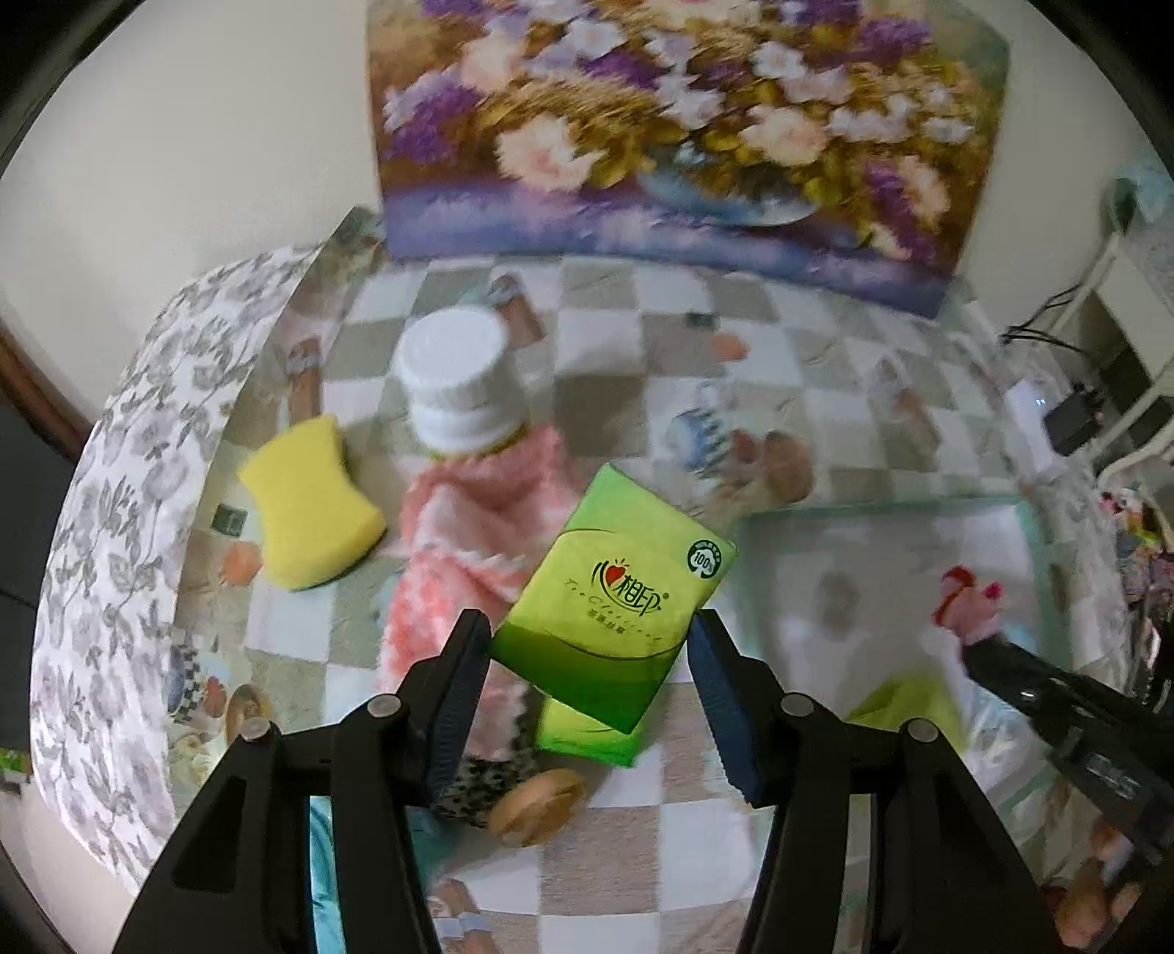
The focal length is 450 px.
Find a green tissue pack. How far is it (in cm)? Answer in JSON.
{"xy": [596, 627], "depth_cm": 11.3}
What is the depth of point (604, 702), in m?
0.112
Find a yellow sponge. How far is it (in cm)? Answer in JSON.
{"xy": [320, 525], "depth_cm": 21.5}
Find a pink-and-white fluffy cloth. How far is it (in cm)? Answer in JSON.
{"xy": [478, 521], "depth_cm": 19.7}
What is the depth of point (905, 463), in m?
0.281
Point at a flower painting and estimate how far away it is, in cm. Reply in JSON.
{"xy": [662, 147], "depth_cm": 27.8}
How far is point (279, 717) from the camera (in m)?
0.193
